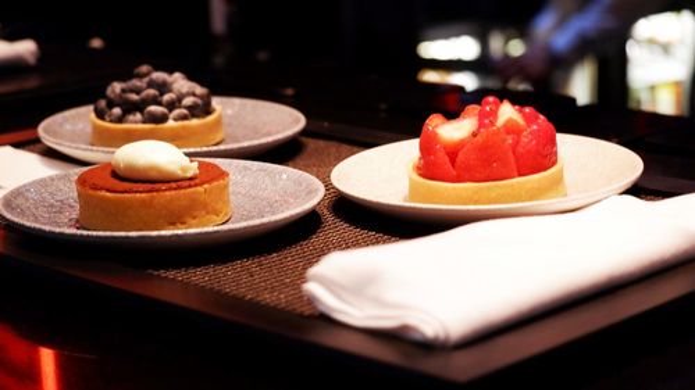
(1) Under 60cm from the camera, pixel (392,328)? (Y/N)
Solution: N
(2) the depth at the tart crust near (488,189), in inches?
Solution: Approximately 38.3in
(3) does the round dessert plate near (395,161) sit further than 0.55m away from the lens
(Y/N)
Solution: Y
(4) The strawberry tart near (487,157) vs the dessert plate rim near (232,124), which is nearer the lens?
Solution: The strawberry tart
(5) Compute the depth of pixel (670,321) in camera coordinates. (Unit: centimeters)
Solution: Approximately 85.1cm
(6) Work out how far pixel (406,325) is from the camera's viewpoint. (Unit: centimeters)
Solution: Approximately 79.2cm
